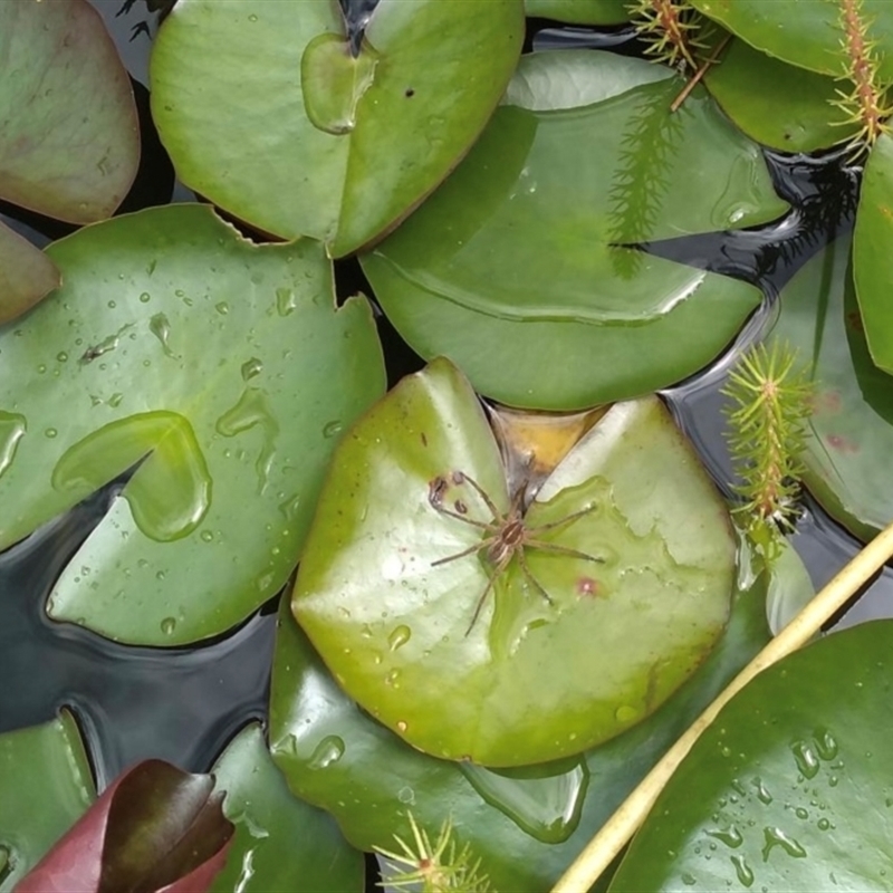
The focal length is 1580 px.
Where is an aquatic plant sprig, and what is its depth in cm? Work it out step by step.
Location: (768, 440)
Edge pixels: (768, 558), (773, 344)
Size in pixels = sqrt((773 - 768)^2 + (558 - 344)^2) = 214 px
Physical size ≈ 6.0 cm
Depth = focal length * physical size / size in pixels = 1580 * 6.0 / 214 = 44.3 cm
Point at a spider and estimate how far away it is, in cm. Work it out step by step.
Location: (501, 534)
Edge pixels: (428, 493), (602, 560)
Size in pixels = sqrt((602 - 428)^2 + (560 - 493)^2) = 186 px
Physical size ≈ 5.0 cm
Depth = focal length * physical size / size in pixels = 1580 * 5.0 / 186 = 42.5 cm
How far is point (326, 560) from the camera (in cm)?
42.4
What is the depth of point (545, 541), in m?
0.427
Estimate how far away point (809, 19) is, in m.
0.432
